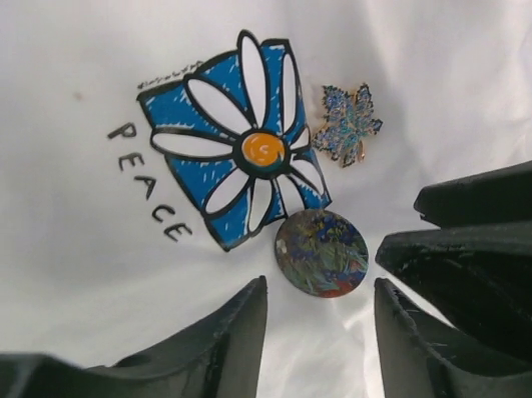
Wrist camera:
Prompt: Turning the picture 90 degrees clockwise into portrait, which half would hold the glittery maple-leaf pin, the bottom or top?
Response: bottom

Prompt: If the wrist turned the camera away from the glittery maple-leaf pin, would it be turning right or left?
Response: left

